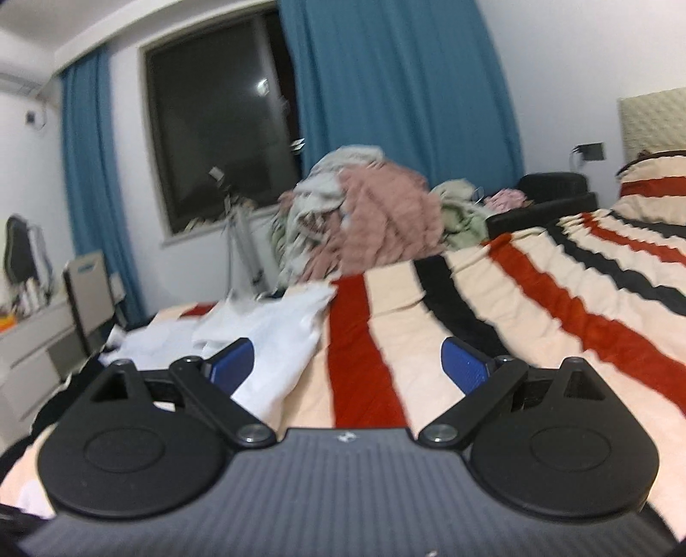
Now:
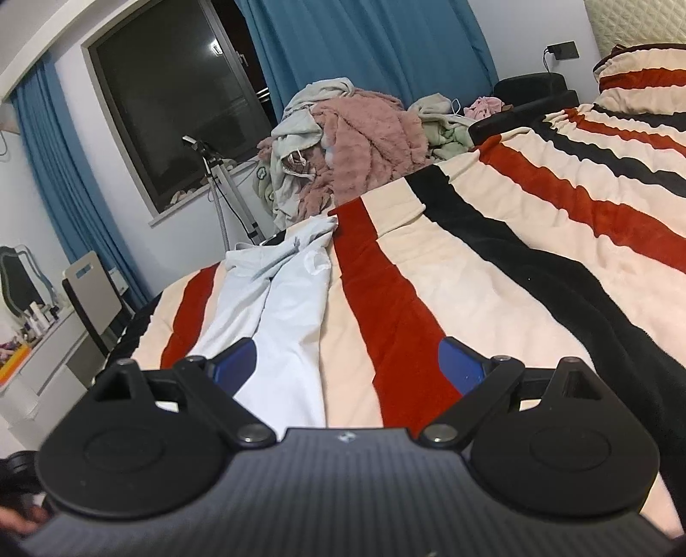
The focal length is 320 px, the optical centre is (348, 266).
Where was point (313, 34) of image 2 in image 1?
[356, 98]
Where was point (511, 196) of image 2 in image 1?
[508, 299]
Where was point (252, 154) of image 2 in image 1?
[273, 202]
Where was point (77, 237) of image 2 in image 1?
[88, 233]
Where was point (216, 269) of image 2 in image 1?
[212, 308]
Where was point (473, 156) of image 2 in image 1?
[482, 251]
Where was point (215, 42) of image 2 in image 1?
[263, 82]
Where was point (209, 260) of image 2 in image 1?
[208, 296]
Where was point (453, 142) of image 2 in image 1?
[468, 231]
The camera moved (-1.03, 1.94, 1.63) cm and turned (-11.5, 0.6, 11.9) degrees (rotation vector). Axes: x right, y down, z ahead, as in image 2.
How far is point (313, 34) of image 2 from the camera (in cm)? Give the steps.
Match in image 1: (356, 98)
Lens distortion: too large to triangulate
Estimated depth ≈ 144.3 cm
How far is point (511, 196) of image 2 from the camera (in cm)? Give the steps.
Match in image 1: (508, 299)
Lens distortion: too large to triangulate
Estimated depth ≈ 52.8 cm
